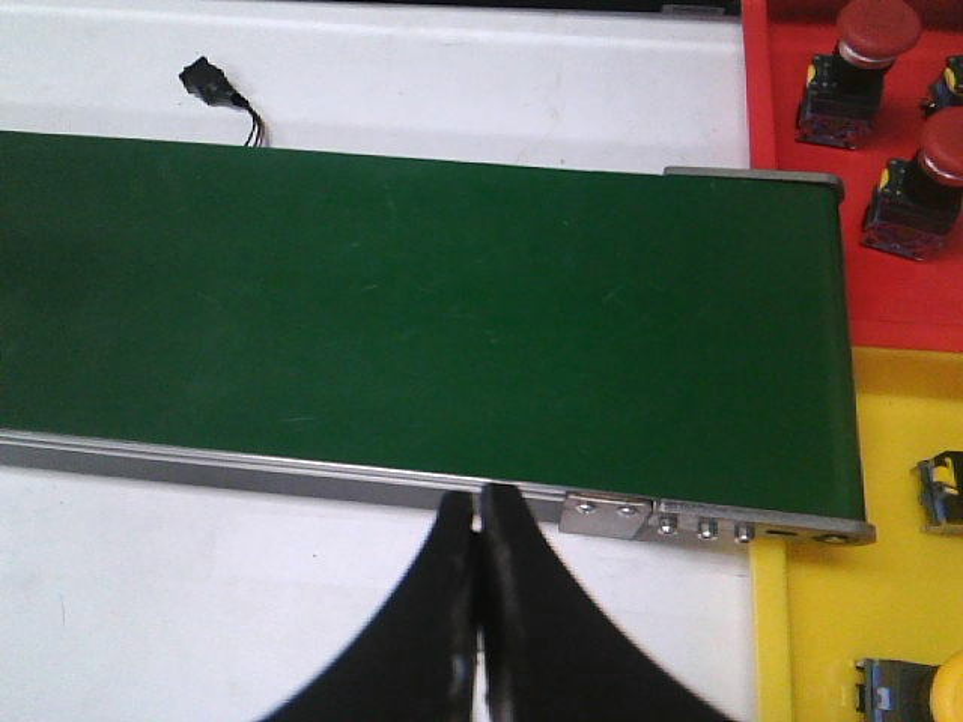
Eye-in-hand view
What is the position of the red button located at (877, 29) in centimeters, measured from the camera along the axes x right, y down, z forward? (19.2, -15.0, 35.7)
